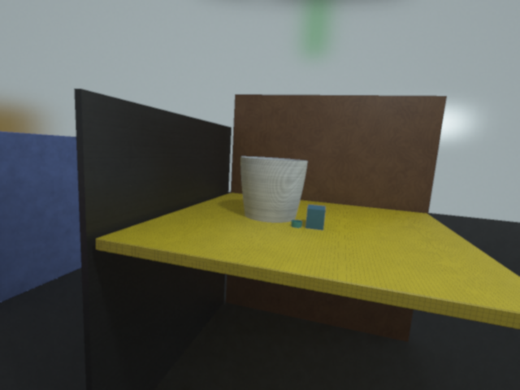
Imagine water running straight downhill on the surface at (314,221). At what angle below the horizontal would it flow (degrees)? ~90°
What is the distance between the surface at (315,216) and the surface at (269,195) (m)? ~0.162 metres
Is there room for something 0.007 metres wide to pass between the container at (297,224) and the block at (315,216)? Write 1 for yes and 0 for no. 1
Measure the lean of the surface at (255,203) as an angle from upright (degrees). ~9°
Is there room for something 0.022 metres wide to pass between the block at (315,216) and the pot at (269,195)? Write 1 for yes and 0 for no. 1
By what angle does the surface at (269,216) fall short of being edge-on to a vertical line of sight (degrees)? ~10°
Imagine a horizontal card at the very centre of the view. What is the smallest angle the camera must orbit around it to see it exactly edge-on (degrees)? ~9°
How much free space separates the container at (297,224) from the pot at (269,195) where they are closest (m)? ~0.038 metres
